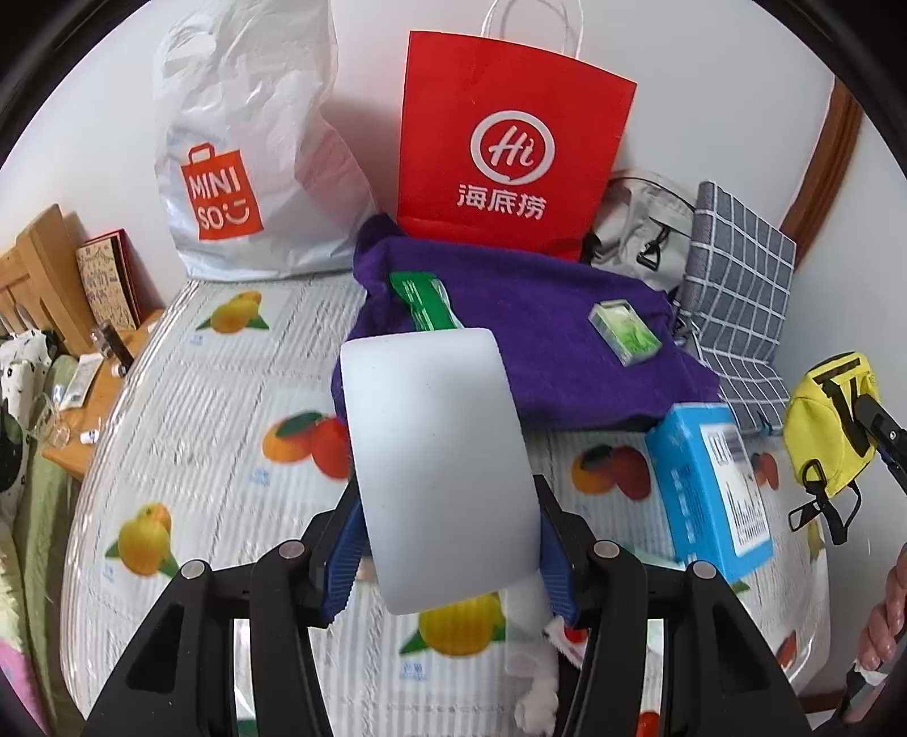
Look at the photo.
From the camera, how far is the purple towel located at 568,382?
0.310 m
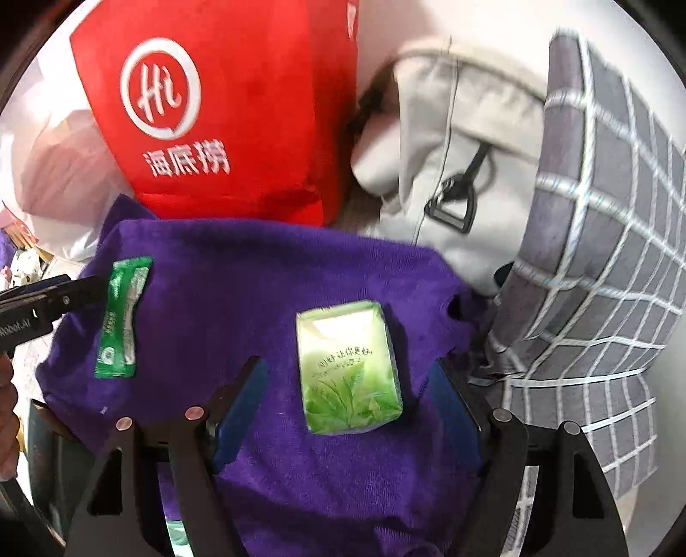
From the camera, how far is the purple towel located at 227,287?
0.198 m
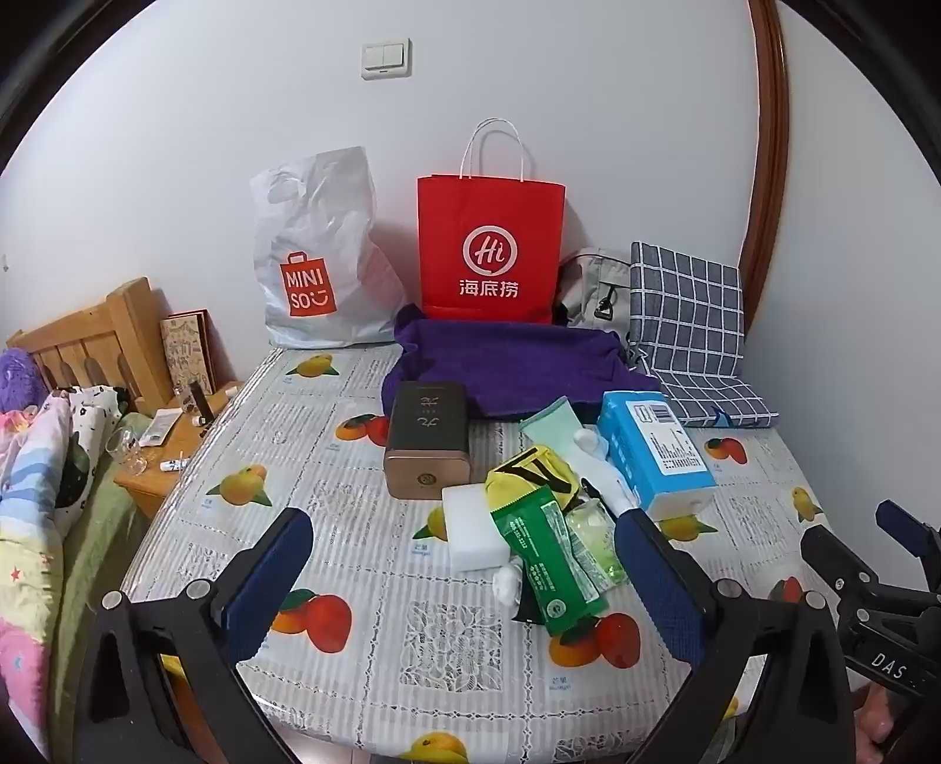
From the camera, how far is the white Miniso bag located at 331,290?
0.486 m
